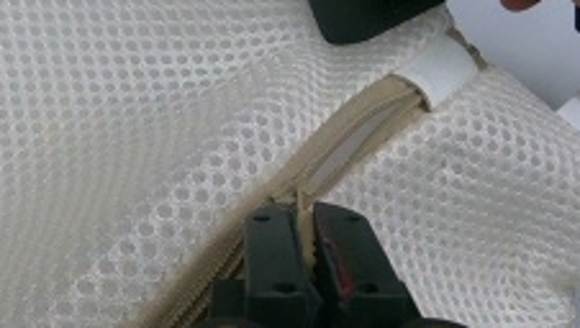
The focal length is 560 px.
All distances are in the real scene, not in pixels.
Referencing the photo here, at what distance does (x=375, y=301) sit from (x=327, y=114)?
0.254ft

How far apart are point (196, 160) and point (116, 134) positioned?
4.5cm

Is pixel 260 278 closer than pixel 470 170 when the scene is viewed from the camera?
Yes

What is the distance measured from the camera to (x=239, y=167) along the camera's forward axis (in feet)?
0.401

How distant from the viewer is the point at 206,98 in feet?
0.516

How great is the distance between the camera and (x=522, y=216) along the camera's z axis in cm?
15.9

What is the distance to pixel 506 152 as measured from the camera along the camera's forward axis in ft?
0.517

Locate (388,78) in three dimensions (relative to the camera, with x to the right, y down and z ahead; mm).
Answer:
(28, -24, 164)

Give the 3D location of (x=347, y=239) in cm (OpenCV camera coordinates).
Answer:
(0.9, 1.3, 9.2)

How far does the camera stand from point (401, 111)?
6.13 inches

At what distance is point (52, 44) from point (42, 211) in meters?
0.049

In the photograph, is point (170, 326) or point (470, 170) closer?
point (170, 326)

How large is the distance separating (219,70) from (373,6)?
0.046 m

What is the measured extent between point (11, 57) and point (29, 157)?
2.9cm

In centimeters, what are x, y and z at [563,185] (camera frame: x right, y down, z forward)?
(7.5, 0.6, 16.0)

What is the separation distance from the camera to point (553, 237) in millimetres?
161

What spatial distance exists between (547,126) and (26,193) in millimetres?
148

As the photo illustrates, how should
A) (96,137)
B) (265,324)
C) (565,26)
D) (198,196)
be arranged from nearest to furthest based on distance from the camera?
(265,324) < (198,196) < (96,137) < (565,26)

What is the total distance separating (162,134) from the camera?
14.5 centimetres

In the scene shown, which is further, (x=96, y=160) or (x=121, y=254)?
(x=96, y=160)

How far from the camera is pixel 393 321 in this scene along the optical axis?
74 mm

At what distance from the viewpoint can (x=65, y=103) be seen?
0.158 metres

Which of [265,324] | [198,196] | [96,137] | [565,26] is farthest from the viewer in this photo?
[565,26]
